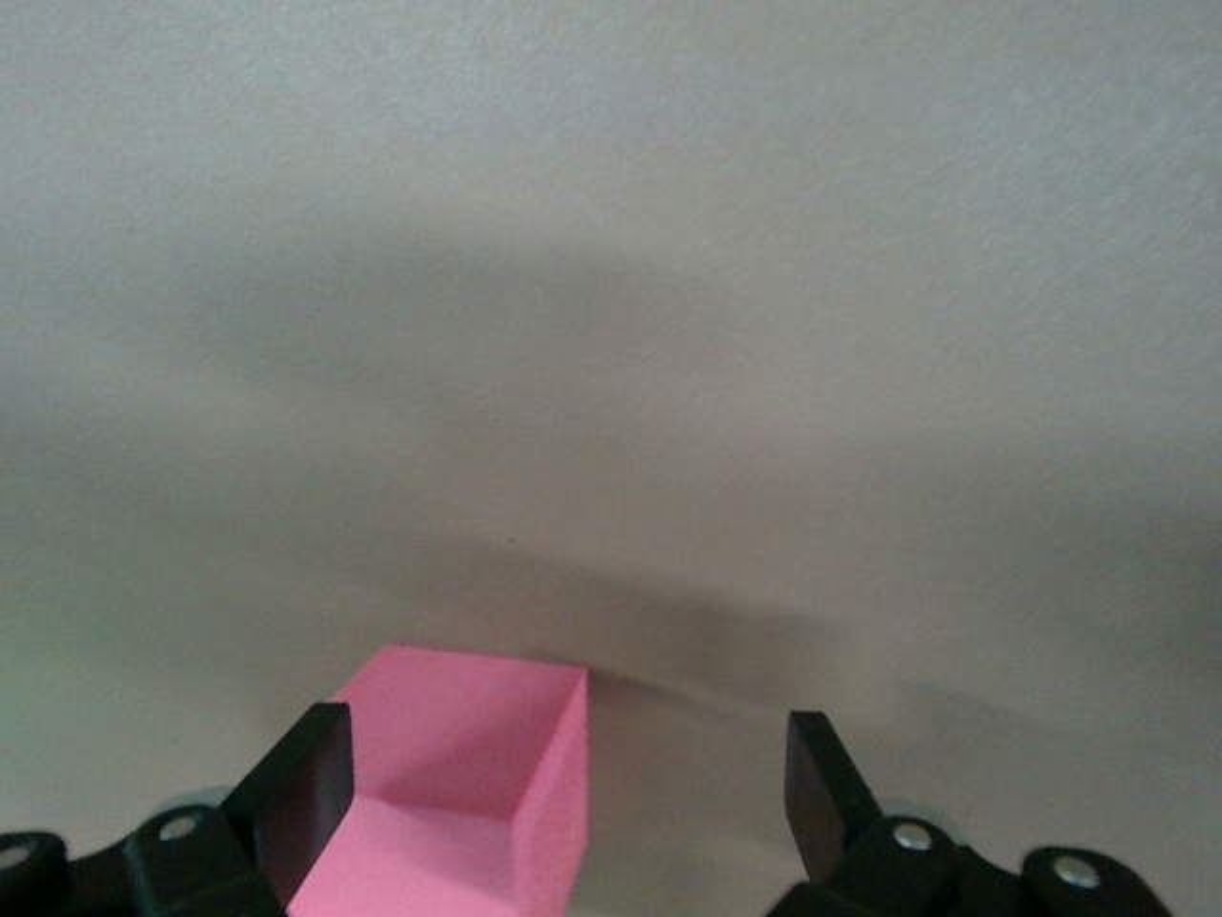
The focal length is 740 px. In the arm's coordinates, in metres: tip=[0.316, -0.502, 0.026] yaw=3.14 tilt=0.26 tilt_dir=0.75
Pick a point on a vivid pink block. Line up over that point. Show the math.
Vivid pink block: at (459, 763)
Where the gripper would land: (602, 667)
Gap right in the image ≈ -0.023 m
Gap up in the image ≈ -0.002 m
Image right, in the arm's axes = (cos(yaw), sin(yaw)) = (cos(3.14), sin(3.14)) = (-1.000, 0.002)
Image up, in the arm's axes = (-sin(yaw), cos(yaw)) = (-0.002, -1.000)
Move = gap right × image right + gap up × image up = -0.023 × (-1.000, 0.002) + (-0.002) × (-0.002, -1.000) = (0.023, 0.002) m
Target = tip + move = (0.316, -0.502) + (0.023, 0.002) = (0.339, -0.500) m
Length of the move = √(0.023² + 0.002²) = 0.023 m
Lined up before the move (within 0.02 m)? 0.023 ≥ 0.02, so no
